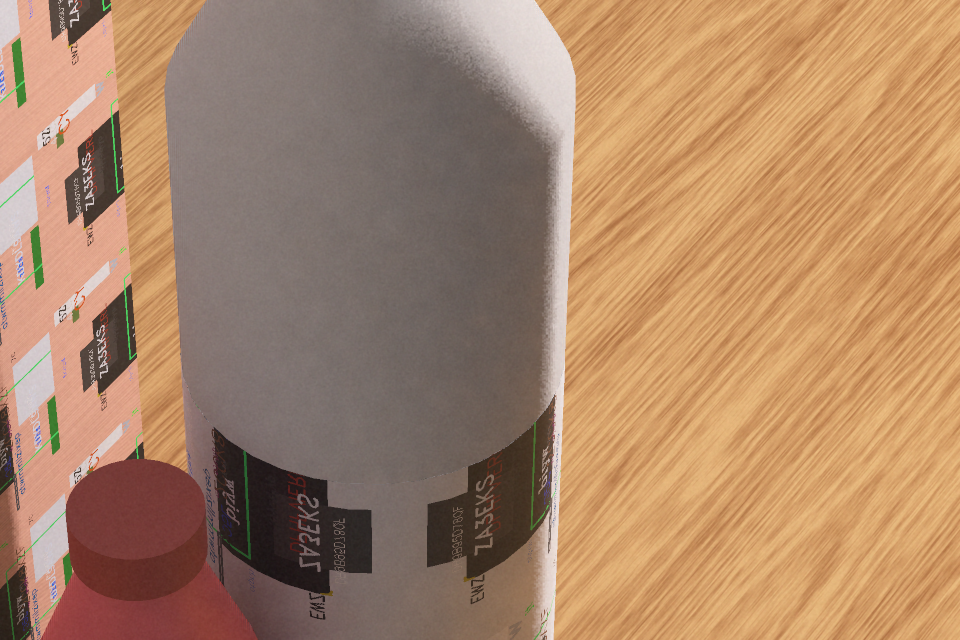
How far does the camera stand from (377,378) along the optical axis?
0.740 meters

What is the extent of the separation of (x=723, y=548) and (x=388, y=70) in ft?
0.975

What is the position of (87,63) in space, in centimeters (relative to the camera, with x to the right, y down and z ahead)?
(-9.4, -6.2, 83.5)

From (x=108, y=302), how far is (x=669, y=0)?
316 millimetres

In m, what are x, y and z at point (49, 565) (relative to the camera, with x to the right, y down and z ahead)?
(-0.114, 0.065, 0.915)

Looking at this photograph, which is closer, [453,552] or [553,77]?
[553,77]

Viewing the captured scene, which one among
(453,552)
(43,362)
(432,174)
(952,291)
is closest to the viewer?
(432,174)

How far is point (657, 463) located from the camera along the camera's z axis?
0.986 meters

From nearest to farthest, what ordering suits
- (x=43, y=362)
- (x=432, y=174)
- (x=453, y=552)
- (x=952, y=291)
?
(x=432, y=174) → (x=453, y=552) → (x=43, y=362) → (x=952, y=291)

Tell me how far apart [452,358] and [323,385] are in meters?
0.028

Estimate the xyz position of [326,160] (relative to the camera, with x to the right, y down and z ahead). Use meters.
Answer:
(-0.031, -0.033, 0.707)

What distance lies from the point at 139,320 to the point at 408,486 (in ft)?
0.915

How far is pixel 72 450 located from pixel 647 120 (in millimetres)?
270

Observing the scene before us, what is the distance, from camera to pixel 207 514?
2.625 feet

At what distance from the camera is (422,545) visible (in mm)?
778

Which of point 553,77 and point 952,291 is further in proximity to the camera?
point 952,291

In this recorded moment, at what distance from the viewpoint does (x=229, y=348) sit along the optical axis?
0.751m

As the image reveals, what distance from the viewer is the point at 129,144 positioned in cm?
108.6

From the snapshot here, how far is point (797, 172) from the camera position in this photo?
1.080 m

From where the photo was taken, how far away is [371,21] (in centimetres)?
69.9

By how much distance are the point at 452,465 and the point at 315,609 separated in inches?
2.15

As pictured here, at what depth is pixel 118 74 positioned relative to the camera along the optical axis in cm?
111.1
